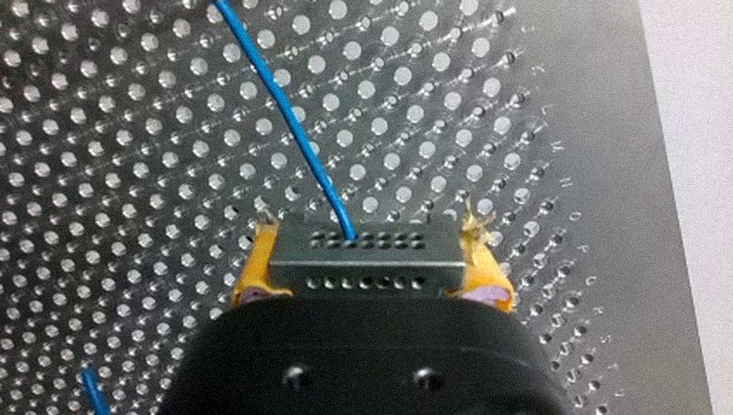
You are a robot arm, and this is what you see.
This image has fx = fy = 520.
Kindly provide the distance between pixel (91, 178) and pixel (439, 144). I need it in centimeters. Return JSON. {"answer_cm": 20.5}
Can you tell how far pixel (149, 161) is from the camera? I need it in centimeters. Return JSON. {"answer_cm": 29.8}
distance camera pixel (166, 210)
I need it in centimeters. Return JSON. {"answer_cm": 30.8}
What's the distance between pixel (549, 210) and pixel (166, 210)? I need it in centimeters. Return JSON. {"answer_cm": 21.9}
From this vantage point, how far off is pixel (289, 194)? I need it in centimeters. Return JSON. {"answer_cm": 29.7}
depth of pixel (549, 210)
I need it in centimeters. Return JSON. {"answer_cm": 27.9}
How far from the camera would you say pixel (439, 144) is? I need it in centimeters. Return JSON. {"answer_cm": 27.4}
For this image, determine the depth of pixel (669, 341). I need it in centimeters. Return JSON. {"answer_cm": 29.7}
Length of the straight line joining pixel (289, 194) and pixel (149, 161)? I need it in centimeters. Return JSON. {"answer_cm": 8.2}
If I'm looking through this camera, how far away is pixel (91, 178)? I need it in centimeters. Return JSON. {"answer_cm": 30.7}
